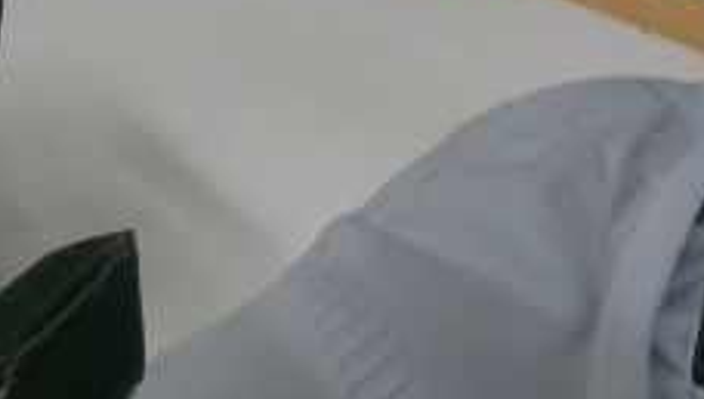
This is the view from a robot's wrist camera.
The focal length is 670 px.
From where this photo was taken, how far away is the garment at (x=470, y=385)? 5.8 inches or so.
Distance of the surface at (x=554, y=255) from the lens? The depth is 6.9 inches.
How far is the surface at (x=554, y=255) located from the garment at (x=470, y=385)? ~1.8 inches
